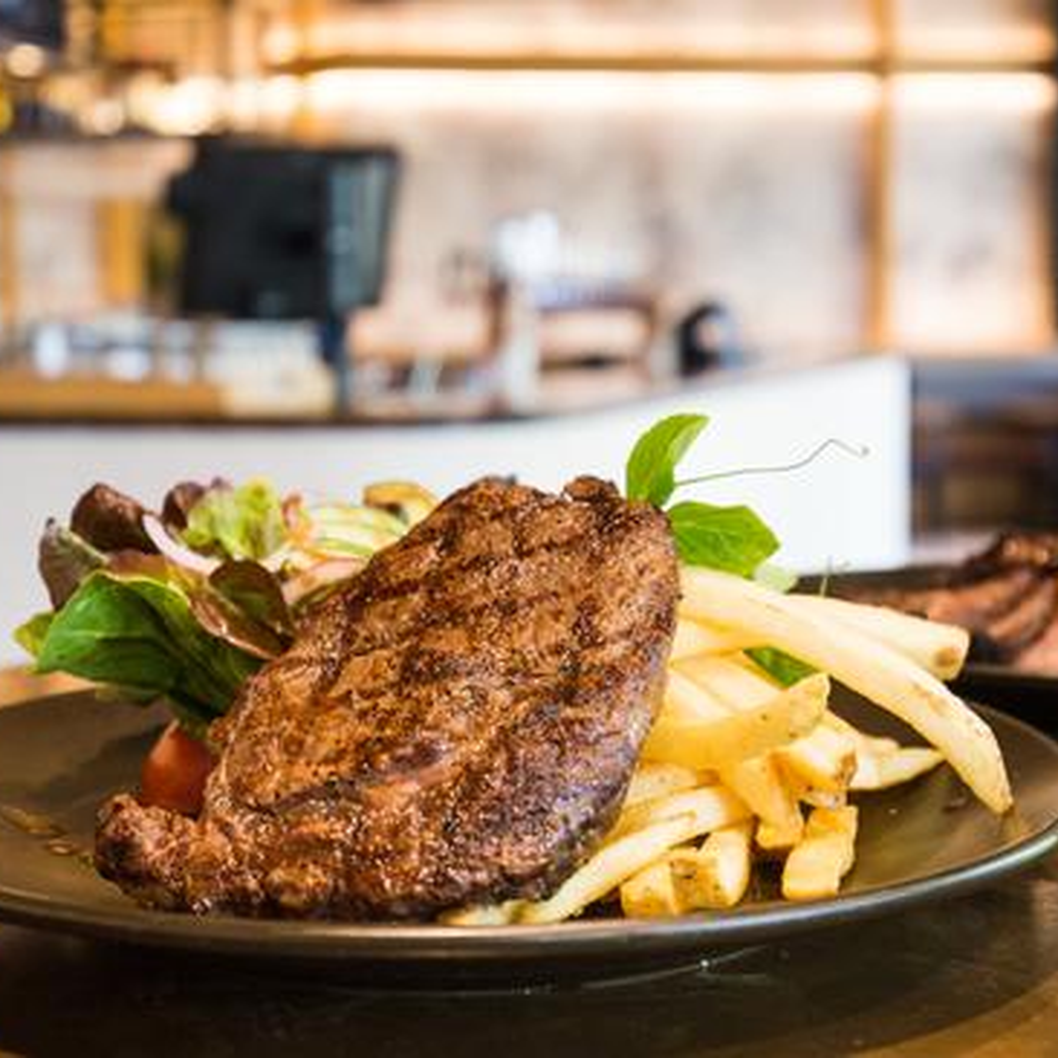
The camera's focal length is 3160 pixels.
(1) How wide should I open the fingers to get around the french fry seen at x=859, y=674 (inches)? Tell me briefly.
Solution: roughly 0.5 inches
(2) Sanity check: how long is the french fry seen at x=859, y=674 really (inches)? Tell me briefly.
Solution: It's about 3.5 inches long.
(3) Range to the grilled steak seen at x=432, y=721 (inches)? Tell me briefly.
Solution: About 26.2 inches from the camera.
